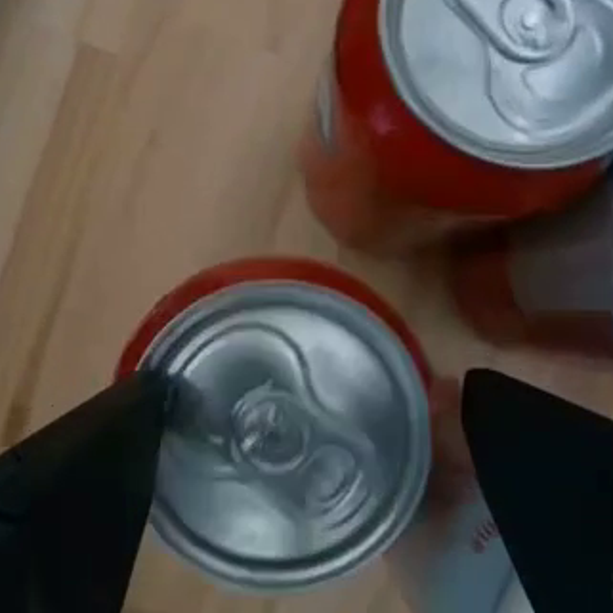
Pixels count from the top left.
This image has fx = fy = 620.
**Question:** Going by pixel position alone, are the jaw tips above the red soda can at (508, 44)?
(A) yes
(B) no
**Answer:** B

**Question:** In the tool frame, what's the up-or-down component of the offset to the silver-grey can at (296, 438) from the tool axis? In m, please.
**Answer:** down 0.004 meters

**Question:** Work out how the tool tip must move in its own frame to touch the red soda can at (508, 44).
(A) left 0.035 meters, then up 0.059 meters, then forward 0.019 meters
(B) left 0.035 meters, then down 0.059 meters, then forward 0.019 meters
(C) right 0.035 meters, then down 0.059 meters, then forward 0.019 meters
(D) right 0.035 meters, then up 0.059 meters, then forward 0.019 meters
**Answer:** D

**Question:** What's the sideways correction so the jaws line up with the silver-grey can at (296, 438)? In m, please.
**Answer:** left 0.002 meters

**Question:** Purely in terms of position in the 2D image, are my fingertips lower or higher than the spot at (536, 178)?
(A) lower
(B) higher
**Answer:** A

